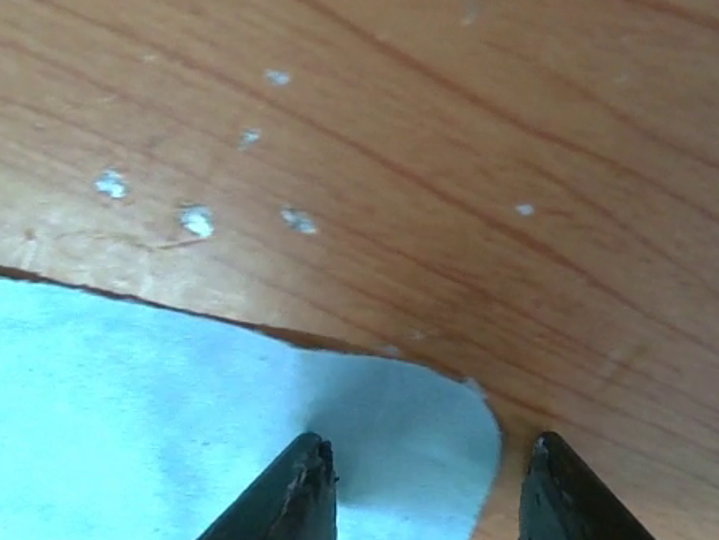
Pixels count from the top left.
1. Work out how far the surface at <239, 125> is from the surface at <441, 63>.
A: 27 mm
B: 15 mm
A
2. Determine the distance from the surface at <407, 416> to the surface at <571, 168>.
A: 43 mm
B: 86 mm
A
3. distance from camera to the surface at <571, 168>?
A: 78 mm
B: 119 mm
A
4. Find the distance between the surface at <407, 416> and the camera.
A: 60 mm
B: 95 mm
B
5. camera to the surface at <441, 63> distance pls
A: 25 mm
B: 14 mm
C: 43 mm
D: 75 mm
D
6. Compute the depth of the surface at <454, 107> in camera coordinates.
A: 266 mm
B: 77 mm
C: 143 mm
B
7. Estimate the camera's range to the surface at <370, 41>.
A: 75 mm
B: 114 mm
A
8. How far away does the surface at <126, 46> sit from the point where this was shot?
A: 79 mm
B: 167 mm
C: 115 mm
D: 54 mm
A
